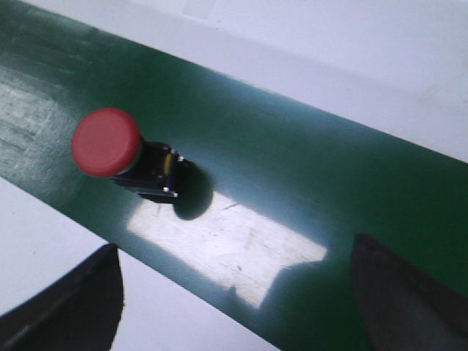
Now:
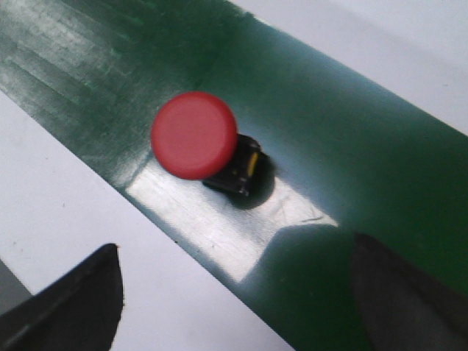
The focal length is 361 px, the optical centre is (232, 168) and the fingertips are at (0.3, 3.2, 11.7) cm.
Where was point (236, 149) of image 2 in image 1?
[141, 147]
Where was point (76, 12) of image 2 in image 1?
[17, 73]
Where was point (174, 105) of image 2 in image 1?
[87, 121]
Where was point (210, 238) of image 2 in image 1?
[150, 239]
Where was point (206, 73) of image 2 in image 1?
[130, 104]
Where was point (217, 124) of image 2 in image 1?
[122, 129]
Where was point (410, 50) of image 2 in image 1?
[314, 66]
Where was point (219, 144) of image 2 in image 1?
[125, 144]
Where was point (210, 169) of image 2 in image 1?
[119, 165]
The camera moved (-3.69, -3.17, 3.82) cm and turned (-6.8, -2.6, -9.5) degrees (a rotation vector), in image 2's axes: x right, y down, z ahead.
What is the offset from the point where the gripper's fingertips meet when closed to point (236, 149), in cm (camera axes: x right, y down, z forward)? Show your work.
In image 1: (141, 147)
Lens distortion: small
With the camera's turn undone = (141, 147) rotated by (6.8, 2.6, 9.5) degrees = (165, 91)
Parallax in x = 165 - 236 = -71 px
Pixels from centre = 165 - 232 = -67 px
Depth = (focal length * move right - pixels from centre * move ahead) / parallax = (361 * (-3.69) - (-67) * 3.82) / (-71) = (-1332.09 - (-255.94)) / (-71) = -1076.15 / (-71) = 15.2 cm
Right of the camera = (x - centre x) * depth / focal length = (236 - 232) * 15.2 / 361 = 0.2 cm
Down from the camera = (y - centre y) * depth / focal length = (149 - 168) * 15.2 / 361 = -0.8 cm
From the fingertips = (right, down, depth) - fingertips = (0.2, -0.8, 15.2) - (0.3, 3.2, 11.7) = (-0.1, -4.0, 3.5) cm
Between the fingers? no
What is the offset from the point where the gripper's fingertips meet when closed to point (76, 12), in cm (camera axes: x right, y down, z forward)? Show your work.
In image 1: (17, 73)
Lens distortion: small
With the camera's turn undone = (17, 73) rotated by (6.8, 2.6, 9.5) degrees = (52, -5)
Parallax in x = 52 - 76 = -24 px
Pixels from centre = 52 - 232 = -180 px
Depth = (focal length * move right - pixels from centre * move ahead) / parallax = (361 * (-3.69) - (-180) * 3.82) / (-24) = (-1332.09 - (-687.6)) / (-24) = -644.49 / (-24) = 26.9 cm
Right of the camera: about -11.4 cm
Down from the camera: about -11.4 cm
From the fingertips = (right, down, depth) - fingertips = (-11.4, -11.4, 26.9) - (0.3, 3.2, 11.7) = (-11.7, -14.6, 15.2) cm
Between the fingers? no
